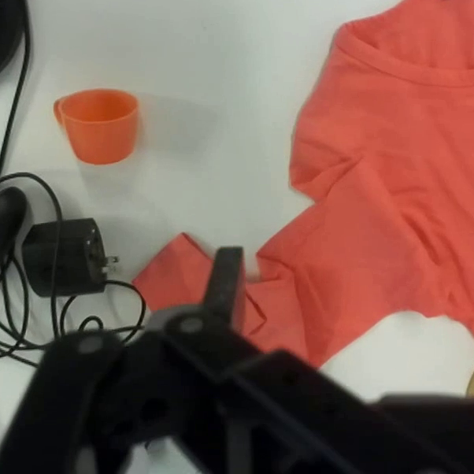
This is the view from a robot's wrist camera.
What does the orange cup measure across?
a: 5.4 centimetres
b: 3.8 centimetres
a
